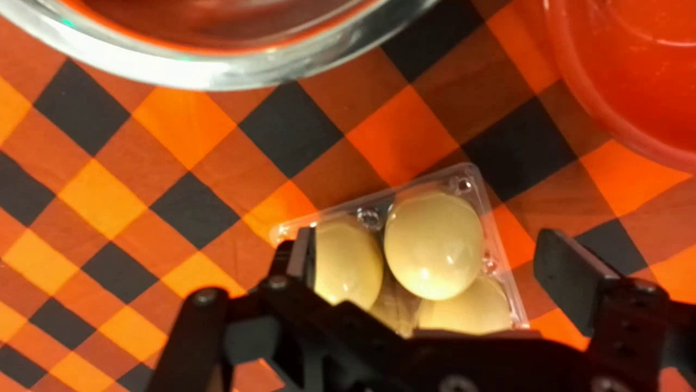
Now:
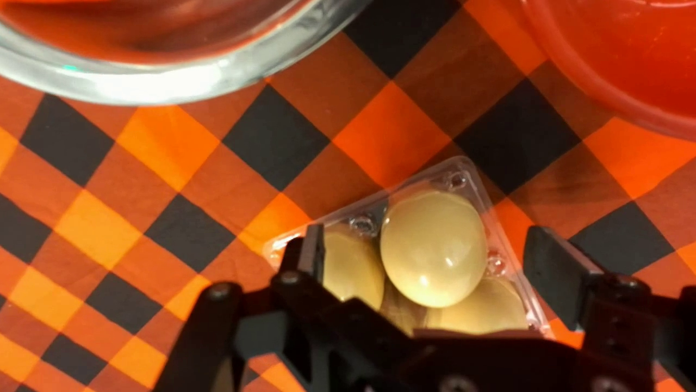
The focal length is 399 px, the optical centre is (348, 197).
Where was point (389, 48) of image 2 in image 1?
[411, 54]
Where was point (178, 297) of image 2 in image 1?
[175, 271]
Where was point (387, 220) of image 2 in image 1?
[393, 215]
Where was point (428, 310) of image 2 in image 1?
[422, 303]
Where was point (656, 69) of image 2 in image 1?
[655, 103]
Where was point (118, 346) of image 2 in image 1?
[109, 314]
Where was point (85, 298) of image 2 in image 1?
[81, 265]
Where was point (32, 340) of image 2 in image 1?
[22, 302]
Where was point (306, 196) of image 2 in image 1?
[315, 186]
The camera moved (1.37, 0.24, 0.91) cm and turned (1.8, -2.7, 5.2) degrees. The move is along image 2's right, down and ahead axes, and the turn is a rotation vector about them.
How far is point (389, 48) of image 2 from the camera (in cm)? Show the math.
Match in image 1: (411, 54)
Lens distortion: small
Without the rotation = (411, 54) rotated by (-1.8, 2.7, -5.2) degrees = (417, 61)
Parallax in x = 417 - 389 = 28 px
Pixels from centre = 417 - 348 = 69 px
Depth = (focal length × move right - pixels from centre × move ahead) / parallax = (399 × 1.37 - 69 × 0.91) / 28 = (546.63 - 62.79) / 28 = 483.84 / 28 = 17.3 cm
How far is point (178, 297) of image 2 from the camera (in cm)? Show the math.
Match in image 1: (175, 271)
Lens distortion: small
Without the rotation = (175, 271) rotated by (-1.8, 2.7, -5.2) degrees = (204, 297)
Parallax in x = 204 - 178 = 26 px
Pixels from centre = 204 - 348 = -144 px
Depth = (focal length × move right - pixels from centre × move ahead) / parallax = (399 × 1.37 - (-144) × 0.91) / 26 = (546.63 - (-131.04)) / 26 = 677.67 / 26 = 26.1 cm
